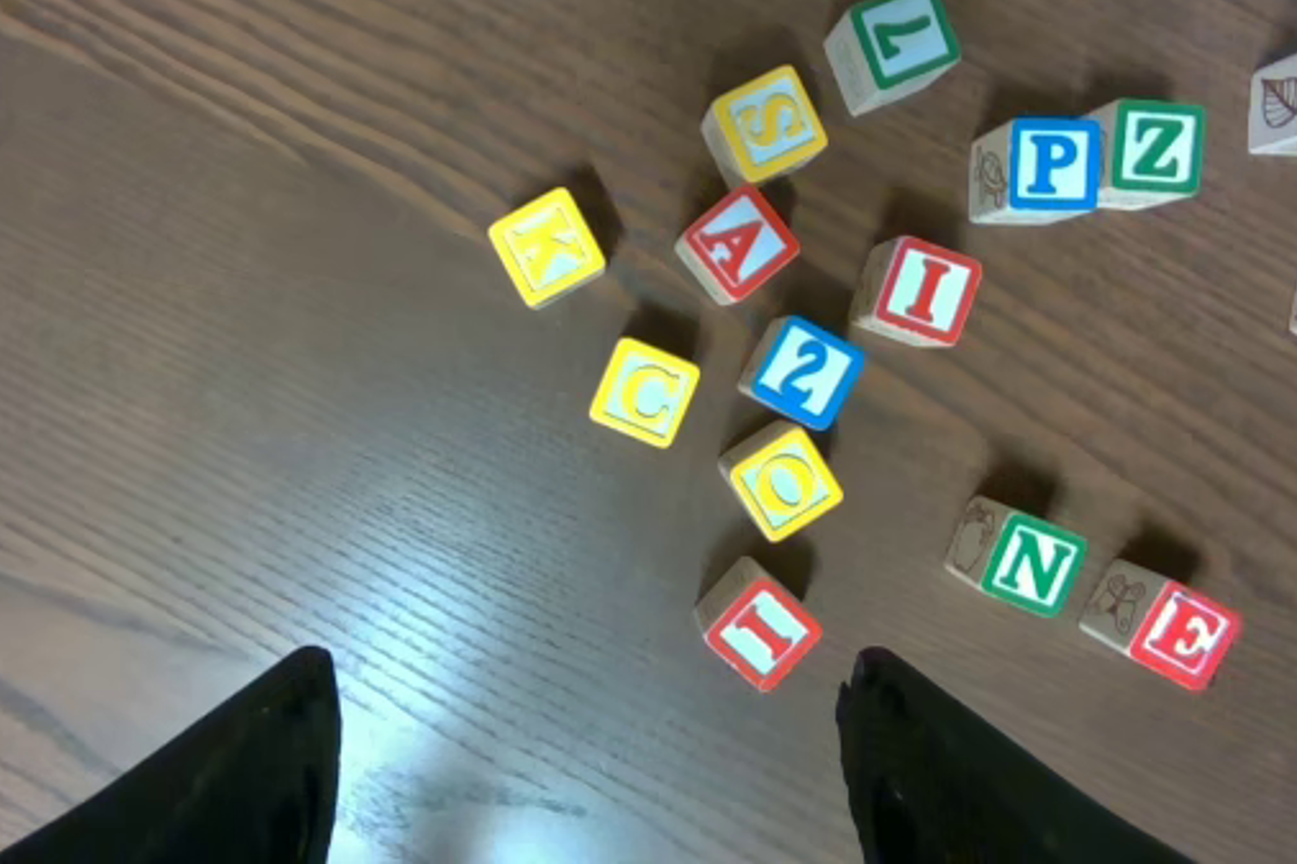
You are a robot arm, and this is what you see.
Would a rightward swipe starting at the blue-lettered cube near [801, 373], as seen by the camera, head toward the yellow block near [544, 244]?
No
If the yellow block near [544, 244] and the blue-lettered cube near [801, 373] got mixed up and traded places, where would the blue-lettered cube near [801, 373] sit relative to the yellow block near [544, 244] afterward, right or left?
Left
